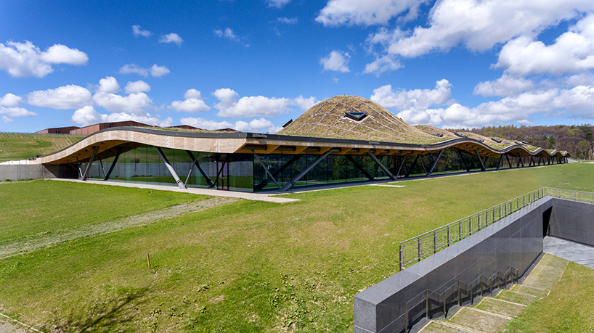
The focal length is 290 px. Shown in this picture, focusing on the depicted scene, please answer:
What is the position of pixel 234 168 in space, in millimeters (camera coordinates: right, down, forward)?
(-5183, 180, 23953)

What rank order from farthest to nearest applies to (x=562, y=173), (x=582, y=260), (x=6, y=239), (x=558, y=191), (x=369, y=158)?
(x=562, y=173) → (x=369, y=158) → (x=558, y=191) → (x=582, y=260) → (x=6, y=239)

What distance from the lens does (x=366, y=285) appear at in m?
7.30

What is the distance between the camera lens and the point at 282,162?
24.3 m

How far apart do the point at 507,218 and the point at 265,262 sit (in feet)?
38.3

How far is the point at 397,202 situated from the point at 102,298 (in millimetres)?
14979

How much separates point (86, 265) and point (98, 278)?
3.98ft

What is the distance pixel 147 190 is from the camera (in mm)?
24500

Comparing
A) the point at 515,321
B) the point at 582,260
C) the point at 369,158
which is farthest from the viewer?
the point at 369,158

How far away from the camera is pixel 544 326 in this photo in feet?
24.8

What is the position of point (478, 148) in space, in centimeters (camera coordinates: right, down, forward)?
(2898, -289, 4625)

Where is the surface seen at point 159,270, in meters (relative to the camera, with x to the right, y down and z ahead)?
(-3.79, 2.86, 7.99)

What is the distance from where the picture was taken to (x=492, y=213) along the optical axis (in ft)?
42.5

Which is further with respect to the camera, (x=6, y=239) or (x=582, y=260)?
(x=582, y=260)

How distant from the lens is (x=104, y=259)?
880 cm

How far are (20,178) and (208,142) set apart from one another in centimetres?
3757

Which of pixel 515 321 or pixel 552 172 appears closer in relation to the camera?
pixel 515 321

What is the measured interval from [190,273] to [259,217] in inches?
235

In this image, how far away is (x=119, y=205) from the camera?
1811 cm

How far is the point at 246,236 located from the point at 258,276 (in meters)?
3.26

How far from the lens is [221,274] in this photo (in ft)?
25.3

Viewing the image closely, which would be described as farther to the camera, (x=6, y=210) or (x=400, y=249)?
(x=6, y=210)

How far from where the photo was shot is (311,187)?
25.8 metres
